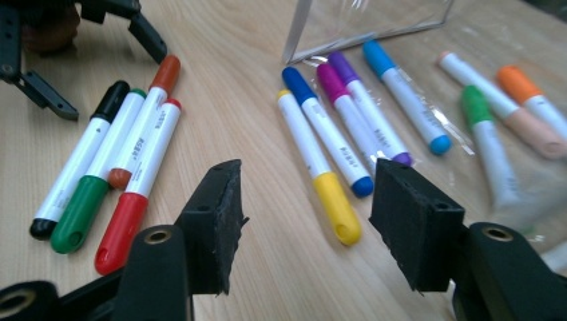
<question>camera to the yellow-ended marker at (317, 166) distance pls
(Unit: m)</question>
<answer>0.197m</answer>
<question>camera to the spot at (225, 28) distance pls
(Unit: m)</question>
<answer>0.318m</answer>
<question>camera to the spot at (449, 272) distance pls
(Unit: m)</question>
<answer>0.075m</answer>
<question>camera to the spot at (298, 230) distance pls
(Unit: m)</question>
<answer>0.185m</answer>
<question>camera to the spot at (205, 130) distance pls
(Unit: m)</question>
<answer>0.231m</answer>
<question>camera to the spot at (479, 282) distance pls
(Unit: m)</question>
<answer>0.061m</answer>
